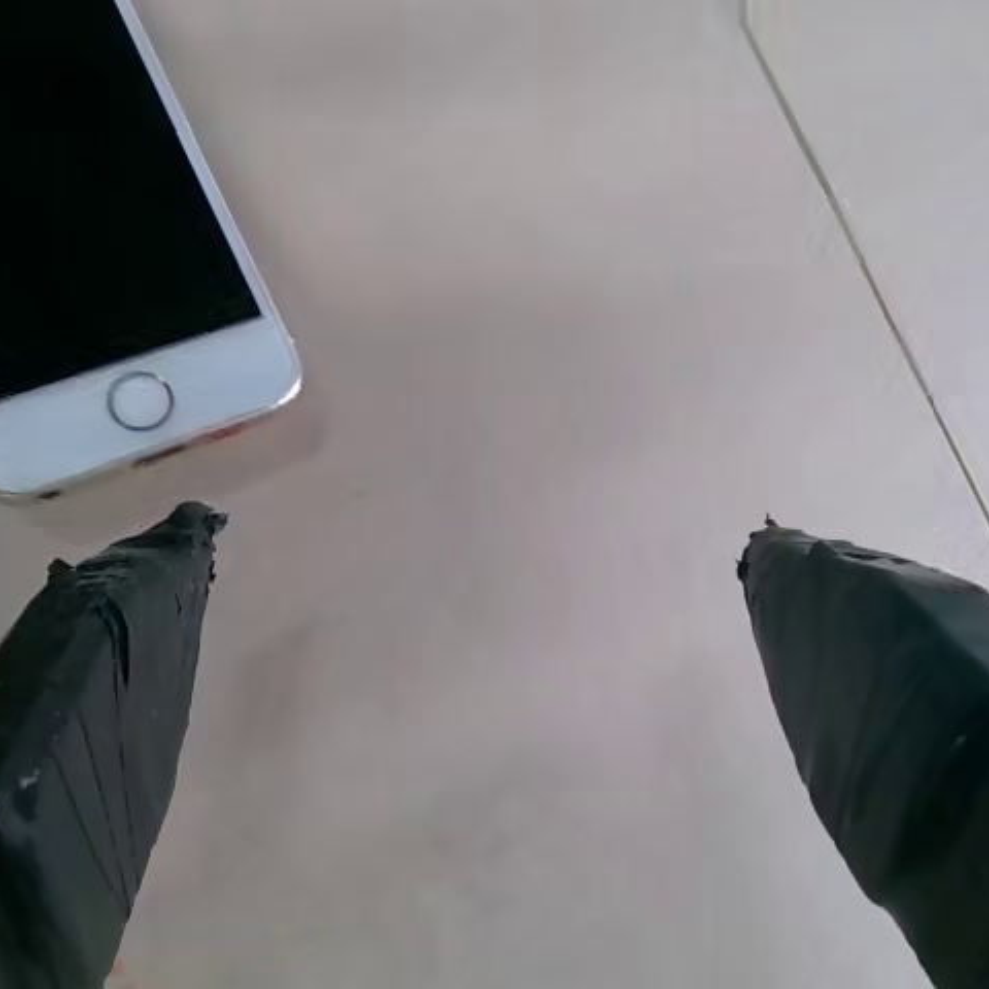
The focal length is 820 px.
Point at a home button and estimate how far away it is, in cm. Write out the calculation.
Position in the image: (139, 396)
Endpoints: (108, 400), (174, 400)
Span in pixels = 174 - 108 = 66 px
True span ≈ 1.1 cm
Depth = focal length · true span / span in pixels = 820 · 1.1 / 66 = 13.7 cm
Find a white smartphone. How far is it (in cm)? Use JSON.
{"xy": [87, 299], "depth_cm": 13.8}
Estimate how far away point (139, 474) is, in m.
0.140
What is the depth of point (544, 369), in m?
0.175
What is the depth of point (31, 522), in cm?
13.3
